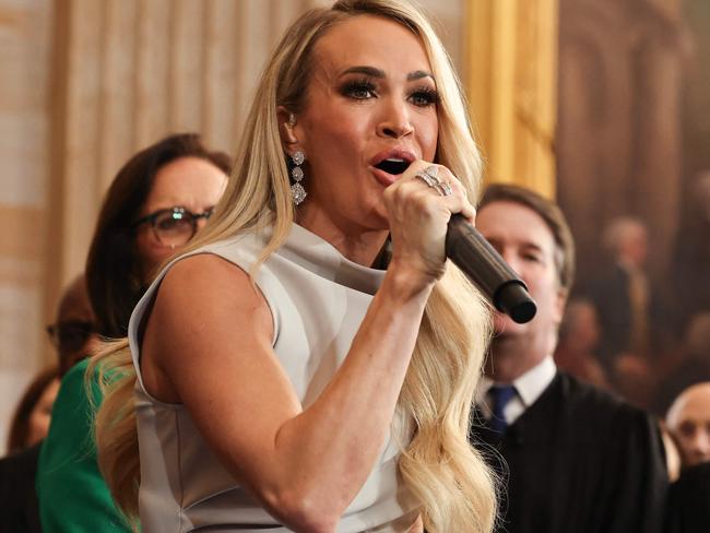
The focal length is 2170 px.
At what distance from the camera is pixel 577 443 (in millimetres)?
6358

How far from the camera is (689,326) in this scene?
33.8 feet

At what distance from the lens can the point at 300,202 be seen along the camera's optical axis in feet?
13.0

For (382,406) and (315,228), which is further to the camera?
(315,228)

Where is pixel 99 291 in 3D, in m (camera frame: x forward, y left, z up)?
(5.33, 0.63, -0.06)

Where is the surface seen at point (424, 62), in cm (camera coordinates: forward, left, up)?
(388, -12, 36)

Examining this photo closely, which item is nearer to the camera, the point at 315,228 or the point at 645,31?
the point at 315,228

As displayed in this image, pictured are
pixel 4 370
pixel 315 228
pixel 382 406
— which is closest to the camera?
pixel 382 406

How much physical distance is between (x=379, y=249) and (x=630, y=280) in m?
6.63

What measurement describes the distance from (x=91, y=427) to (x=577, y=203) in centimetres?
642

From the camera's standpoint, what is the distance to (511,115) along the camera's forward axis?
10908mm

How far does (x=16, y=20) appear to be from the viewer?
32.6 feet

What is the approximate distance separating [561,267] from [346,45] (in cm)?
310

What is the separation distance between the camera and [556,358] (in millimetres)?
10363

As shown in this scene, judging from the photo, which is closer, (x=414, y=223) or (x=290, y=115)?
(x=414, y=223)

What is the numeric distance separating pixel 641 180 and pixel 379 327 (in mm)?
7476

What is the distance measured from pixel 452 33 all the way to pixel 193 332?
7654 millimetres

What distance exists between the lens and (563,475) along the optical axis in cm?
626

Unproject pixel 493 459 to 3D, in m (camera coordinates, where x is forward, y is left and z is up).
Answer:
(6.35, -0.40, -0.56)

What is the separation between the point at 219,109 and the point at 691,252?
2.39 m

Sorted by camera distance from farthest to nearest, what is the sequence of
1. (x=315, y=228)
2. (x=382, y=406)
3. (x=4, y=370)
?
(x=4, y=370), (x=315, y=228), (x=382, y=406)

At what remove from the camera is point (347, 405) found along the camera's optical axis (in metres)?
3.21

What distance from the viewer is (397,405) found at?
3.92 m
